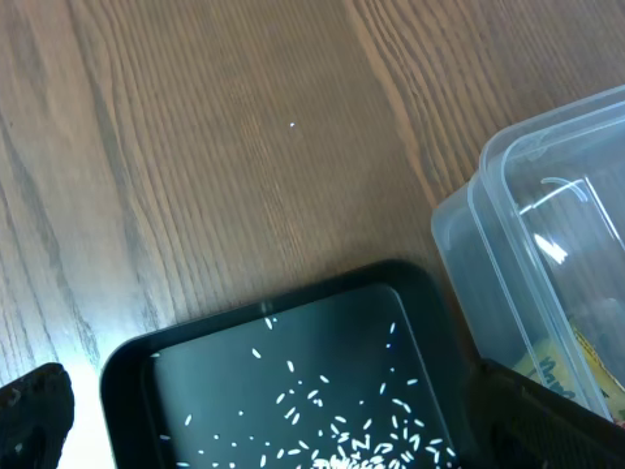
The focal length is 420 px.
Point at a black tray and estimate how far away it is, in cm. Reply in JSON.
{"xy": [188, 371], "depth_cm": 25.7}
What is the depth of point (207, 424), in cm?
25.2
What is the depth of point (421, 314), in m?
0.257
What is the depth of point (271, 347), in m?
0.260
